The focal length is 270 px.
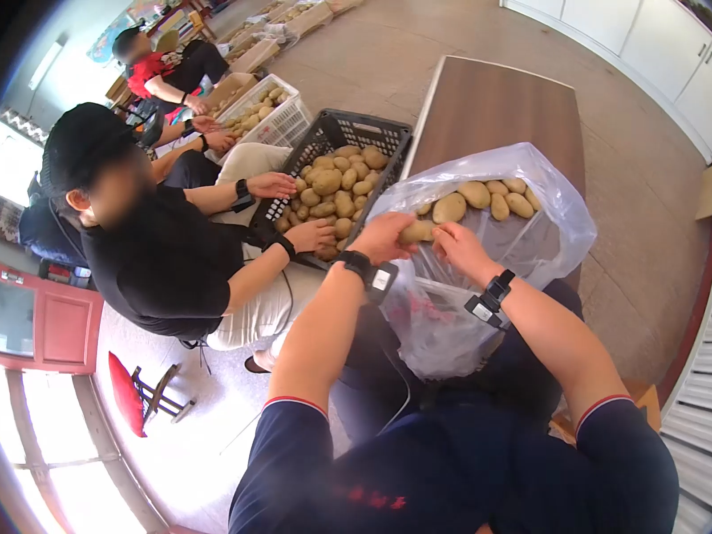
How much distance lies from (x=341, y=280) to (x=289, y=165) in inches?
24.53

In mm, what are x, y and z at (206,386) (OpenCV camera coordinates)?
(-788, 603, 1163)

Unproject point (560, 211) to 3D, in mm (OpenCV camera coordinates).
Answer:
(410, -116, 434)

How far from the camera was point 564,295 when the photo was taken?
1.488 feet

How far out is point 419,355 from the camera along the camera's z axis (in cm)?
57.3

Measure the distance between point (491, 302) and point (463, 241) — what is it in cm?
12.1

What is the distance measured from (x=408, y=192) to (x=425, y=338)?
1.086 feet

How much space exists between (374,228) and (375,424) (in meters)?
0.38

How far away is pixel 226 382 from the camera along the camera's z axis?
112.0cm

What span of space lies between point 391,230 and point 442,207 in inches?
9.38

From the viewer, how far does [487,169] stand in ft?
1.60

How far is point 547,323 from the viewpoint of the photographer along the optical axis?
12.47 inches

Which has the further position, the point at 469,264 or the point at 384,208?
the point at 384,208

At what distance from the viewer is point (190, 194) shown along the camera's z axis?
704 millimetres

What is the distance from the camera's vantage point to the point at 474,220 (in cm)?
65.6

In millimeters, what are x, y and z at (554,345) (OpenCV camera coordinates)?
(279, 112, 301)

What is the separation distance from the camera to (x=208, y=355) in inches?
47.55

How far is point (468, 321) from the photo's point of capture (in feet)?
1.84

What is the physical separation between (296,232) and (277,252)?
8.3 centimetres
